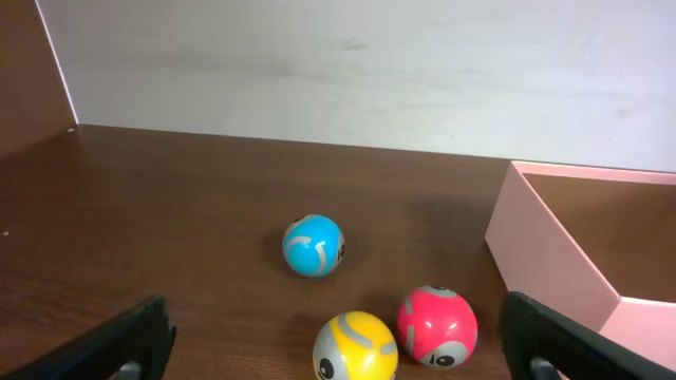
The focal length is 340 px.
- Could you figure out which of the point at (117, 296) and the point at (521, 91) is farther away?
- The point at (521, 91)
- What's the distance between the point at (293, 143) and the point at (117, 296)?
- 39.5 centimeters
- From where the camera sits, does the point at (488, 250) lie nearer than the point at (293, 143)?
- Yes
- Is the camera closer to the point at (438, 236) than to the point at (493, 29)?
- Yes
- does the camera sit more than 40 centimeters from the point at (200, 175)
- Yes
